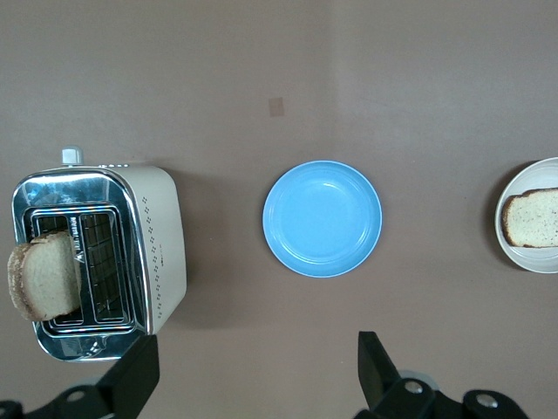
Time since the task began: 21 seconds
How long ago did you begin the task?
I began the task 21 seconds ago.

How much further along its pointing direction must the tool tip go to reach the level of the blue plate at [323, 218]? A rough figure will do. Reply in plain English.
The forward distance from the fingertips along the gripper's pointing direction to the blue plate at [323, 218] is 420 mm.

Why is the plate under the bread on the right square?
The plate under the bread on the right isn't square; it's round.

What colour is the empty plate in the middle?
The empty plate in the middle is blue.

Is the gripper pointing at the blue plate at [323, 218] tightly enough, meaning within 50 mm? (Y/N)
N

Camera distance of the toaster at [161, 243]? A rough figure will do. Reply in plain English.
The scene depth at the toaster at [161, 243] is 473 mm.

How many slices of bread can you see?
Two slices

